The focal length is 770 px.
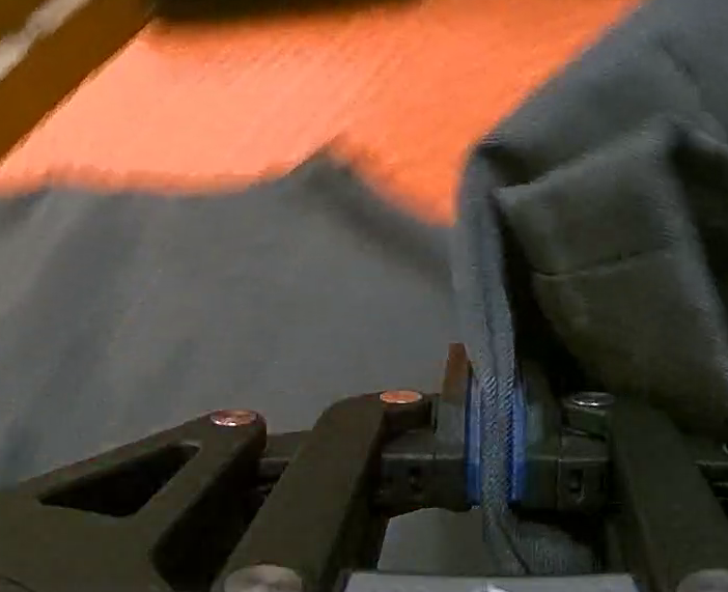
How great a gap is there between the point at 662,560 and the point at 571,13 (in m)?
0.471

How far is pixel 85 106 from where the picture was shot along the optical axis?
22.47 inches

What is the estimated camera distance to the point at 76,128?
55.2 centimetres

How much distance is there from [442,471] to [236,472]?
2.6 centimetres

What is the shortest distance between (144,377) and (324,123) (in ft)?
0.666

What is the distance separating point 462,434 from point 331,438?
0.060 ft

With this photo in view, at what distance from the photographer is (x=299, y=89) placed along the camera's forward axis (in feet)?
1.629

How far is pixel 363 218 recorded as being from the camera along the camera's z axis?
1.157 ft

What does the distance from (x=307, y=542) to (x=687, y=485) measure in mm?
39

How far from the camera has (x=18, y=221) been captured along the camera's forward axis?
435 millimetres

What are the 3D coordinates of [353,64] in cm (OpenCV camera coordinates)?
(-0.9, -15.1, 49.7)

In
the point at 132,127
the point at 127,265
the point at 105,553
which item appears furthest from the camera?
the point at 132,127

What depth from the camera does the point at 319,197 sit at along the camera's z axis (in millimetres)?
377

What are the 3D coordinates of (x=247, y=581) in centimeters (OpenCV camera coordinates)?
(-1.1, 2.5, 6.4)

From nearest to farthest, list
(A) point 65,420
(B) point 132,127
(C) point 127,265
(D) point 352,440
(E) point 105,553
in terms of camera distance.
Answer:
1. (E) point 105,553
2. (D) point 352,440
3. (A) point 65,420
4. (C) point 127,265
5. (B) point 132,127

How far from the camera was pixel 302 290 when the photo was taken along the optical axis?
34.4cm

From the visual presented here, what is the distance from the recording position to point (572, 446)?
0.314ft

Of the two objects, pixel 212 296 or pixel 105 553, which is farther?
pixel 212 296

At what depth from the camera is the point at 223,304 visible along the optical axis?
0.353m

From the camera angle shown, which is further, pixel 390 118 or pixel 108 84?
pixel 108 84

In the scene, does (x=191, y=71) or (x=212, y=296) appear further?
(x=191, y=71)

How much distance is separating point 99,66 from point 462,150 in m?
0.512

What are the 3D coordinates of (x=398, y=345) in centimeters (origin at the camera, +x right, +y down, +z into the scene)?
(1.3, 2.0, 30.7)
